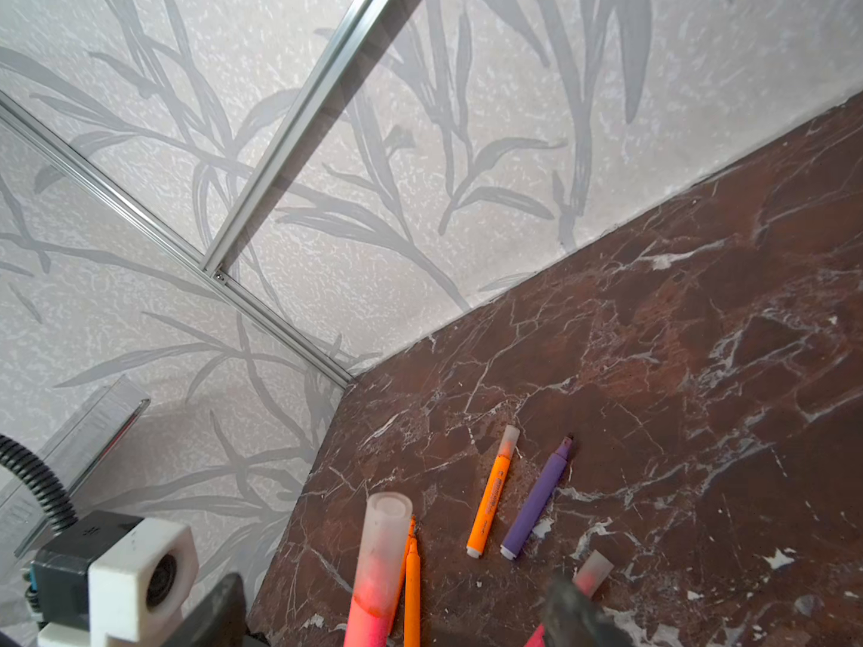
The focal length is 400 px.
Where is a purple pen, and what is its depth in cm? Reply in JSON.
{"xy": [553, 471], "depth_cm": 37.1}
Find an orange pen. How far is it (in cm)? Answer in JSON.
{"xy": [489, 503], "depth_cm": 40.6}
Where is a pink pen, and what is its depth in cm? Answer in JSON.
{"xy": [389, 506], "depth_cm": 13.4}
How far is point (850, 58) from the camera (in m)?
0.385
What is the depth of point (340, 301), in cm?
84.2
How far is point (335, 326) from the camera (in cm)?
89.8
